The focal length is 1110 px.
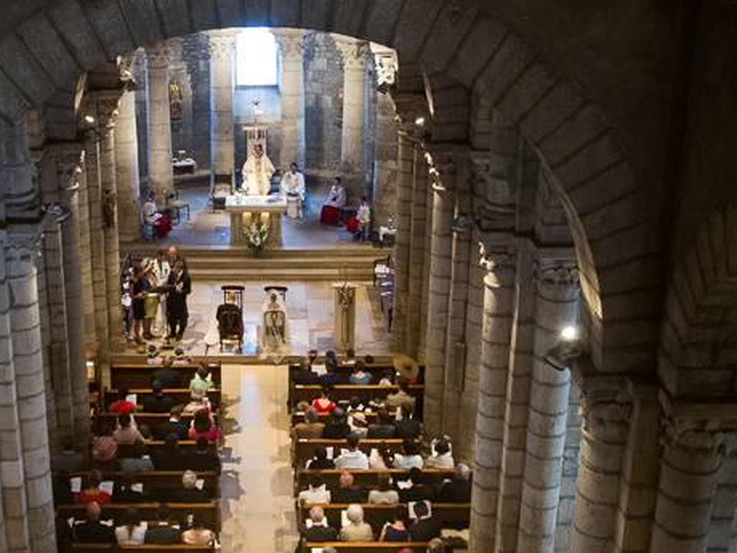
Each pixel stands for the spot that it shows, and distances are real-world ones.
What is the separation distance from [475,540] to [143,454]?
213 inches

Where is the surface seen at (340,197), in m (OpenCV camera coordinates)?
(-0.76, -2.08, 29.50)

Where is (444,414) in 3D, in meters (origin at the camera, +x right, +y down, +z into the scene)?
(1.19, 2.18, 18.04)

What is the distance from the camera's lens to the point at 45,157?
584 inches

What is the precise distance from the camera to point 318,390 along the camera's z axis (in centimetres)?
1922

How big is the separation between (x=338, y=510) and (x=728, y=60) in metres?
9.46

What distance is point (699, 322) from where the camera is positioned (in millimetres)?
8559

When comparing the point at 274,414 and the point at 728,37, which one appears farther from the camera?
the point at 274,414

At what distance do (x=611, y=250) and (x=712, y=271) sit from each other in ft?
3.08

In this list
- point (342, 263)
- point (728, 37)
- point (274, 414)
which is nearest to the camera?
point (728, 37)

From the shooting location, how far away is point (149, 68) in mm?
28983

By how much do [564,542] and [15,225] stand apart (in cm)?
758

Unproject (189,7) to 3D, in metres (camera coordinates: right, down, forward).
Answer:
(-1.37, -2.06, 8.36)

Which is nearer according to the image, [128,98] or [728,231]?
[728,231]

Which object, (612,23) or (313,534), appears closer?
(612,23)

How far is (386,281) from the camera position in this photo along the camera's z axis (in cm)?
2432

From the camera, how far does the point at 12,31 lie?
820 cm

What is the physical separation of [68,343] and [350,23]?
9.87 m

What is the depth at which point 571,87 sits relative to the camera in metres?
8.62

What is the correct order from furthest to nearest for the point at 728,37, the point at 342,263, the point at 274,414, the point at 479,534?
the point at 342,263 → the point at 274,414 → the point at 479,534 → the point at 728,37

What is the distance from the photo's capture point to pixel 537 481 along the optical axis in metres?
13.2

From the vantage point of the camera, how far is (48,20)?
26.9 ft

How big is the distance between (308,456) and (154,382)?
3432mm
